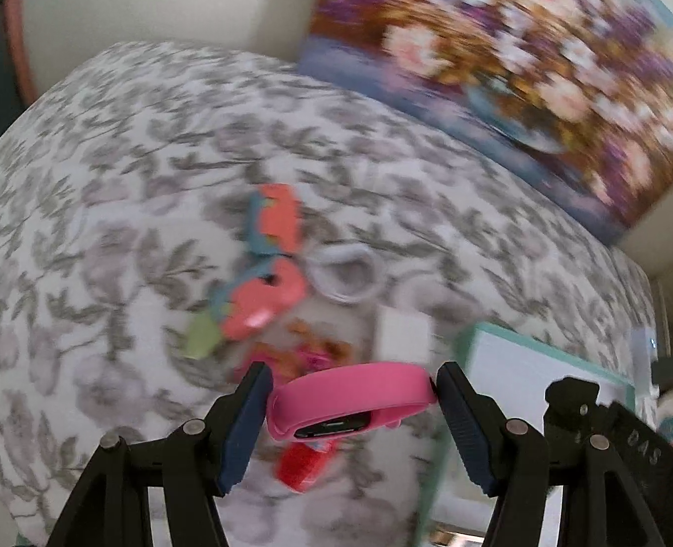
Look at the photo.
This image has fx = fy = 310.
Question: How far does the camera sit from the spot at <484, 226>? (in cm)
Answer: It's about 31.1 cm away.

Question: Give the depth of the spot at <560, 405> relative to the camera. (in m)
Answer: It's roughly 0.136 m from the lens.

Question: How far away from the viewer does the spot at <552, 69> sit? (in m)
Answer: Approximately 0.243 m.

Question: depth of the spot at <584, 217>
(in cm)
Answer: Roughly 36.1 cm.

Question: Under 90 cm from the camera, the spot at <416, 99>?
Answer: yes

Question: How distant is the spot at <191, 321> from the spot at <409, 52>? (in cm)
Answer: I'd say 39.2 cm.

